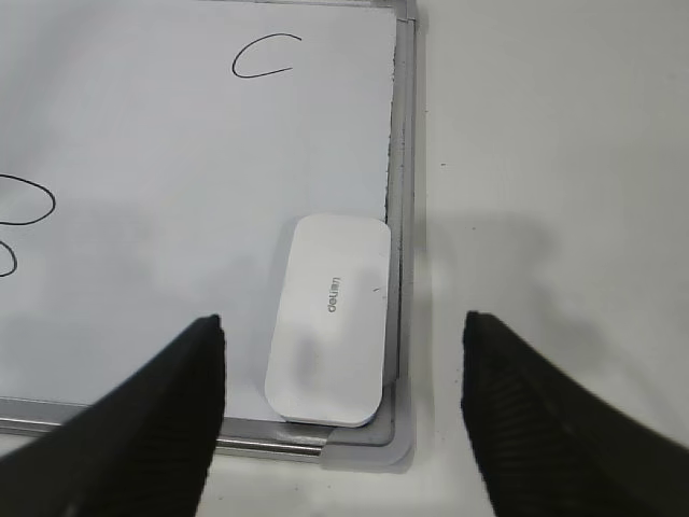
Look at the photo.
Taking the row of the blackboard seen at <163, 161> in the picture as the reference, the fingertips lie below it.
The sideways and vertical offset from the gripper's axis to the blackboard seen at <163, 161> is 0.133 meters to the left and 0.042 meters down.
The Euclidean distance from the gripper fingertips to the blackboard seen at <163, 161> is 0.334 meters.
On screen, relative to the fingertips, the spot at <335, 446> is lower.
